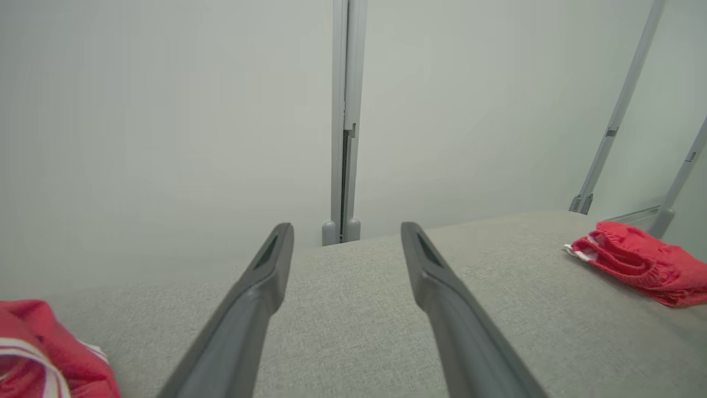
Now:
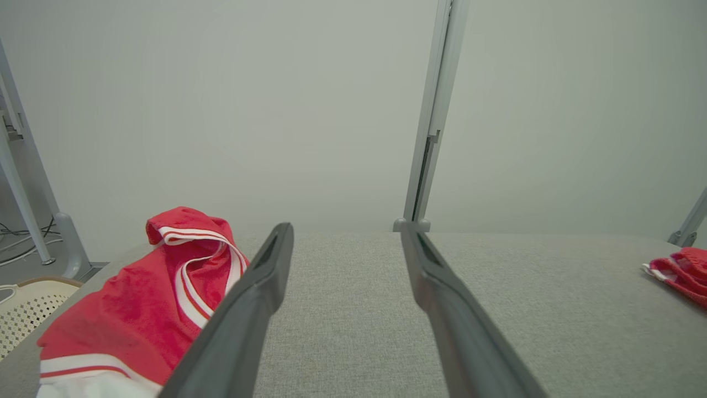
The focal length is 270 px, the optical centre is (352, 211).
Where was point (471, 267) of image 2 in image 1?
[402, 285]
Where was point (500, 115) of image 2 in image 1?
[415, 103]
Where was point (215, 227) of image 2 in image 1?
[3, 327]
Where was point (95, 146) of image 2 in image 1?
out of view
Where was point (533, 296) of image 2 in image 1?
hidden
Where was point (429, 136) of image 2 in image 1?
[346, 130]
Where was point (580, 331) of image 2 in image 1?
[524, 347]
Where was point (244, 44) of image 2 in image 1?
[90, 31]
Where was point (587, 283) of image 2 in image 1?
[520, 279]
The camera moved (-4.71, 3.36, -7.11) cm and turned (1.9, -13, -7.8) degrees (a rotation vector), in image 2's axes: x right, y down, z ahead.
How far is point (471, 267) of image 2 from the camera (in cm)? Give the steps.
Match in image 1: (402, 285)
Lens distortion: small
Corrected for the turn = (402, 285) rotated by (-1.9, 13, 7.8) degrees = (458, 311)
Shift in y = 311 - 267 = 44 px
Pixels from centre = 311 - 211 = 100 px
Depth = (focal length · move down - pixels from centre · move ahead) / shift = (270 · 3.36 - 100 · (-7.11)) / 44 = (907.2 - (-711)) / 44 = 1618.2 / 44 = 36.8 cm
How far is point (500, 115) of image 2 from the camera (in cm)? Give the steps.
Match in image 1: (415, 103)
Lens distortion: small
Corrected for the turn = (415, 103) rotated by (-1.9, 13, 7.8) degrees = (498, 119)
Shift in y = 119 - 115 = 4 px, too small to triangulate
Depth ≈ 68.5 cm
